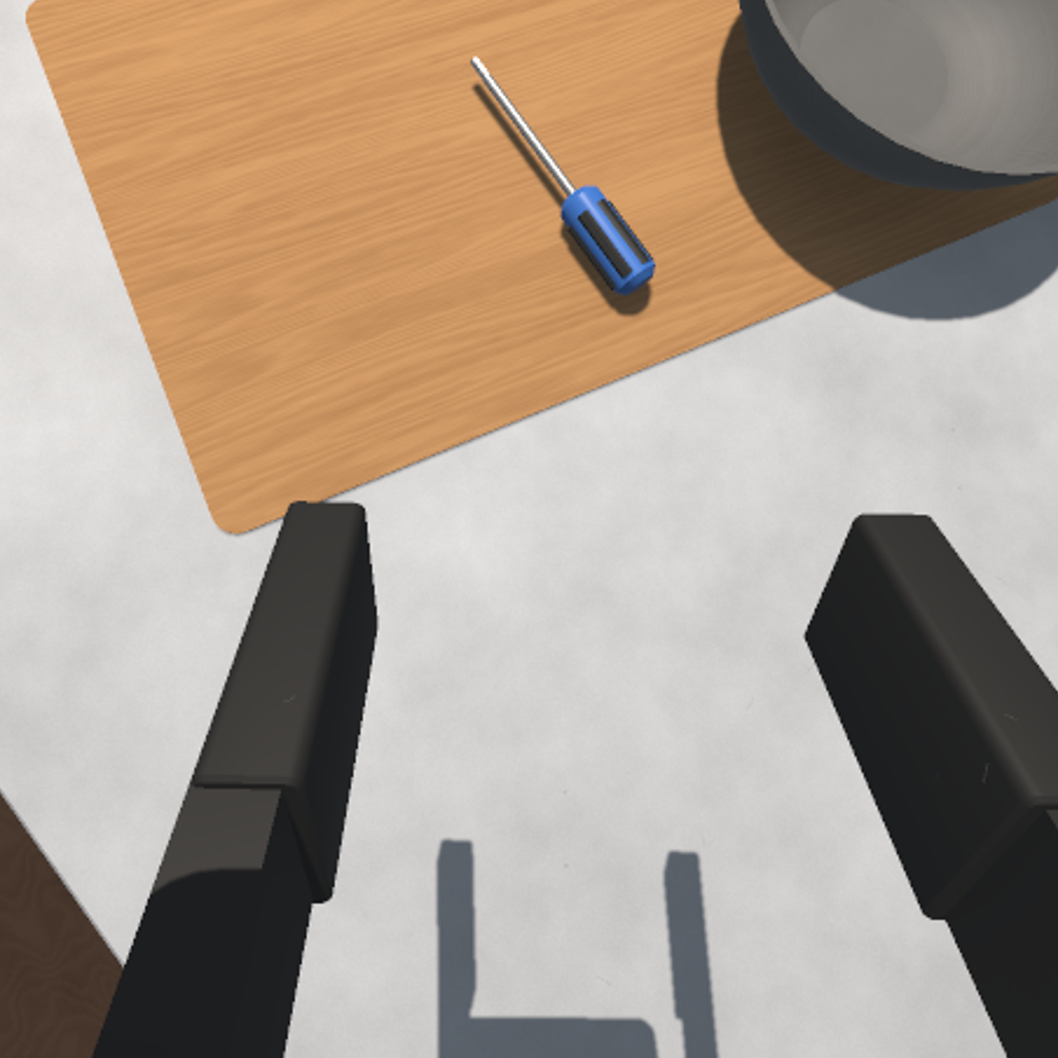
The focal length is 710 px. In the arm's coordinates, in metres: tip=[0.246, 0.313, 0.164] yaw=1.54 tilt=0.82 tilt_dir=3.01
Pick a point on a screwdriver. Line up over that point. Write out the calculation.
Screwdriver: at (586, 214)
Spot straight below the gripper: (479, 569)
Offset right in the picture ~ 0.038 m
Offset up in the picture ~ 0.142 m
Picture right, in the arm's axes = (cos(yaw), sin(yaw)) = (cos(1.54), sin(1.54)) = (0.031, 1.000)
Picture up, in the arm's axes = (-sin(yaw), cos(yaw)) = (-1.000, 0.031)
Move = offset right * picture right + offset up * picture up = 0.038 * (0.031, 1.000) + 0.142 * (-1.000, 0.031) = (-0.141, 0.042) m
Target = tip + move = (0.246, 0.313) + (-0.141, 0.042) = (0.105, 0.355) m
Distance to move = sqrt((-0.141)**2 + 0.042**2) = 0.147 m
Already lined up (within 0.02 m)? 0.147 >= 0.02, so no
